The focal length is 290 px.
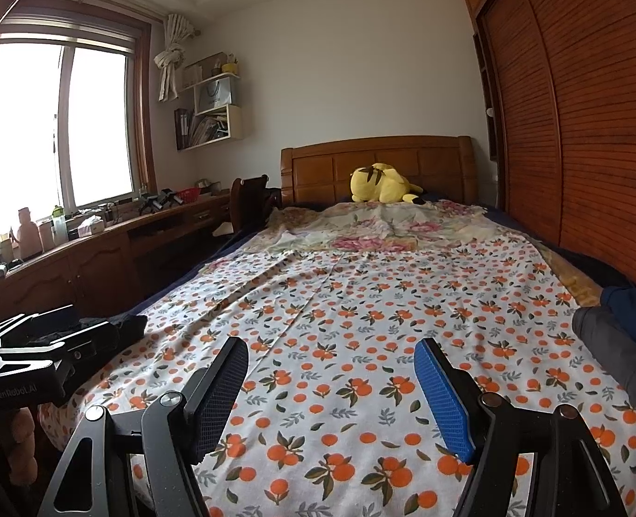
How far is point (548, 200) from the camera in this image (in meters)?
0.948

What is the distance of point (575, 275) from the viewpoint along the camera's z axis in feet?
1.700

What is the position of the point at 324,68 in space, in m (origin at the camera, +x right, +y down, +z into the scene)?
(0.033, -1.474, 1.894)

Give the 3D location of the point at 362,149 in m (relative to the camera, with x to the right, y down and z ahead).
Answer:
(0.316, -0.791, 1.971)

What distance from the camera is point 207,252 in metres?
1.671

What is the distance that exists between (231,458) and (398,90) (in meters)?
2.263

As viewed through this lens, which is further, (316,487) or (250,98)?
(250,98)

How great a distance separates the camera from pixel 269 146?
2.178 meters

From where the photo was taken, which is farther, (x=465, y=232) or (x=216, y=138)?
(x=216, y=138)

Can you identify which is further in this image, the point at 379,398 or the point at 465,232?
the point at 465,232

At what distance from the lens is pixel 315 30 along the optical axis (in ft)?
5.914

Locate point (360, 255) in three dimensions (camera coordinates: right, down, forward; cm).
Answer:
(15.0, -0.9, 100.9)

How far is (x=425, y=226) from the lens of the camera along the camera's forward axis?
4.463 ft

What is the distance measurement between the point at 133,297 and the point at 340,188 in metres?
1.517

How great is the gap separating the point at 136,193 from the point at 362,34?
2.076 m

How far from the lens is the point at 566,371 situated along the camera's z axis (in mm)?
247

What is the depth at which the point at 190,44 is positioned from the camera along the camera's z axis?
1.984m

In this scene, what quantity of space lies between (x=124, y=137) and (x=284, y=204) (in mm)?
1353

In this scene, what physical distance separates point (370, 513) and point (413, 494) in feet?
0.123

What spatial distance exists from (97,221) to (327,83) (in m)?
1.818

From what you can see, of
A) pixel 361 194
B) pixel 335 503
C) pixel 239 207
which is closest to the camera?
pixel 335 503

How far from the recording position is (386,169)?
1730 millimetres

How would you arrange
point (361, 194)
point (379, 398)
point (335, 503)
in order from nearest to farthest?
point (335, 503)
point (379, 398)
point (361, 194)
